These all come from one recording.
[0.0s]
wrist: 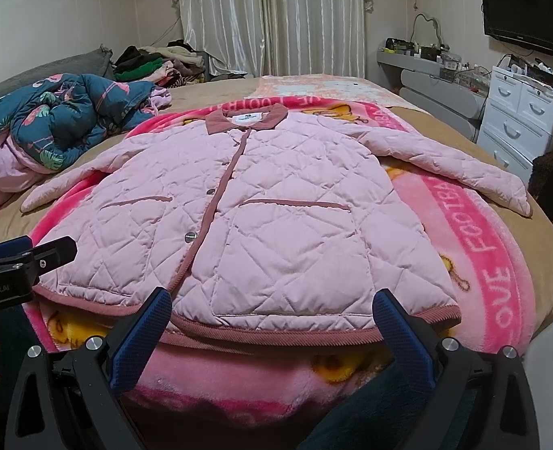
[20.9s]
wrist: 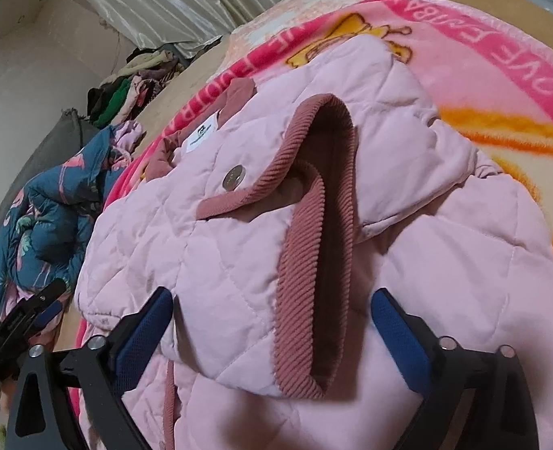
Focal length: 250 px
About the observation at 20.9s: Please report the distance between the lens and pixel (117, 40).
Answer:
about 166.5 cm
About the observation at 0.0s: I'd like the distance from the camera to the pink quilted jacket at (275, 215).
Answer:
about 29.4 cm
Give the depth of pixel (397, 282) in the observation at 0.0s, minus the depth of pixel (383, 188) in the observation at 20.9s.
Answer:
9.1 cm
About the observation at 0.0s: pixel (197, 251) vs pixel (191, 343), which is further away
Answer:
pixel (197, 251)
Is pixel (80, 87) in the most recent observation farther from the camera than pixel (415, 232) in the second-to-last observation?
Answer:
yes
